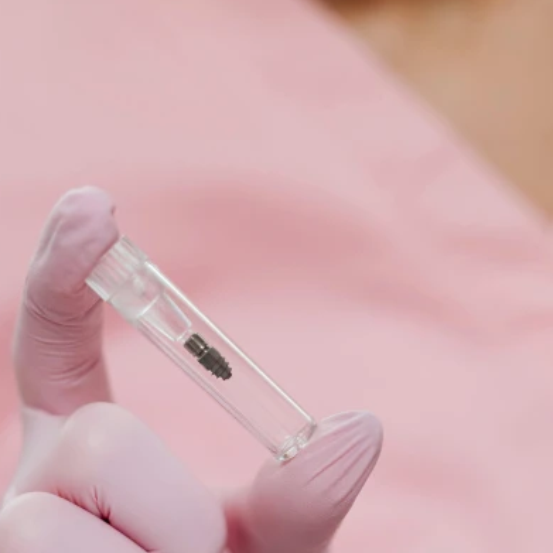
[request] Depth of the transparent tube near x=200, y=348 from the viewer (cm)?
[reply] 27.6 centimeters.
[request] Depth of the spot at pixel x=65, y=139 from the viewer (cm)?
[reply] 35.2 centimeters.
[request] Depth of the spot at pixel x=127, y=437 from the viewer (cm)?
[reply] 27.0 centimeters.
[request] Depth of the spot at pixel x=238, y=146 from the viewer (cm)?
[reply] 36.5 centimeters.
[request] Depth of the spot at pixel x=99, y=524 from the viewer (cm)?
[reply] 26.7 centimeters.
